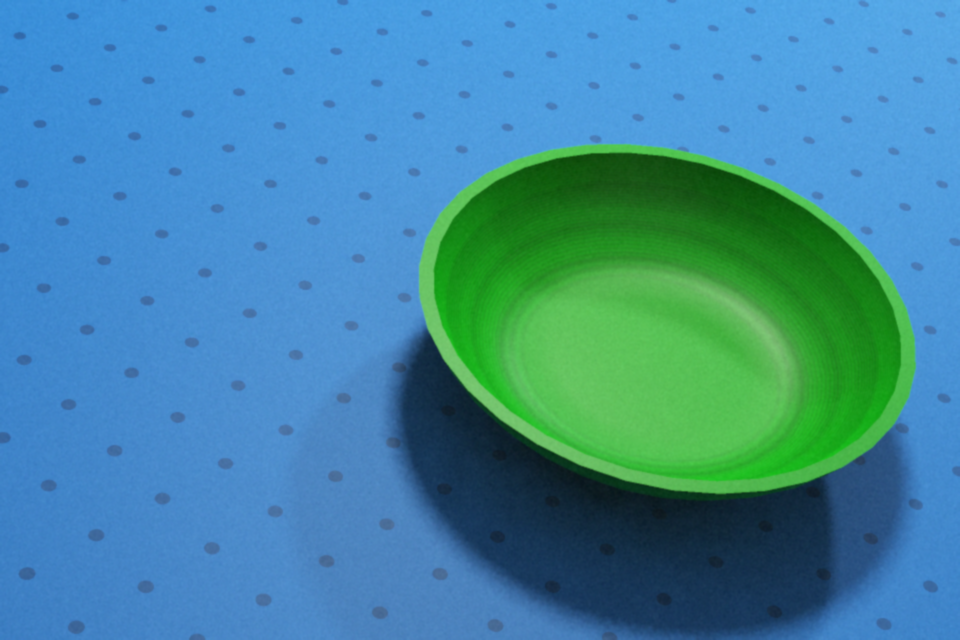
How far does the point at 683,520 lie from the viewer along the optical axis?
0.389m

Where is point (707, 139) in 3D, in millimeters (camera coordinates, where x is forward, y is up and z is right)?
(480, 43, 55)

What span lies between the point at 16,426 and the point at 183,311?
0.046 m

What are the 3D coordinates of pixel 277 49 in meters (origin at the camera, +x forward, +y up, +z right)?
(0.481, 0.065, -0.049)

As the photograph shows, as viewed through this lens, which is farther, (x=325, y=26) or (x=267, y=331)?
(x=325, y=26)

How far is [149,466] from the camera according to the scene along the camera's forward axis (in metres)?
0.379

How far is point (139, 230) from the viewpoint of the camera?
0.427 meters

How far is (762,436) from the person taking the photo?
403mm

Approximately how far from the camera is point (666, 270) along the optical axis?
435 millimetres

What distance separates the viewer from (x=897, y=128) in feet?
1.623

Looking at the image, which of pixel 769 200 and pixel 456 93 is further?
pixel 456 93

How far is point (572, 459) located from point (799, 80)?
0.570 ft

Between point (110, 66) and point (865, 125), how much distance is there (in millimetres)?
184

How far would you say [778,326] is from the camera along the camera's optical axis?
42.7 cm

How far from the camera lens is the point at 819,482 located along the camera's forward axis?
0.402 m

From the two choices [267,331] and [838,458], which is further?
[267,331]

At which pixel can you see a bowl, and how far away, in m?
(666, 321), 0.424 m

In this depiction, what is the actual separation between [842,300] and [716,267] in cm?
2.9
